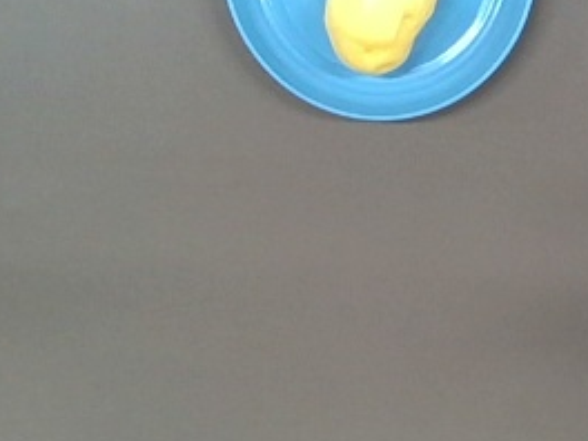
Prompt: Please report the distance between the lens and the point at <38, 70>.
Response: 61.1 centimeters.

Prompt: I'd like the distance from the camera to the point at <582, 157>.
Response: 56.4 centimeters.

Prompt: I need to know if the point at <1, 181> is closer than 30 centimeters to the camera.
Response: Nope.

Prompt: what depth is the point at <157, 433> at
Response: 66.6 centimeters.

Prompt: Where along the depth axis is the point at <577, 172>, counting from the camera?
Response: 56.7 centimeters.

Prompt: Looking at this photo, what's the depth of the point at <7, 18>?
Response: 60.5 centimeters.

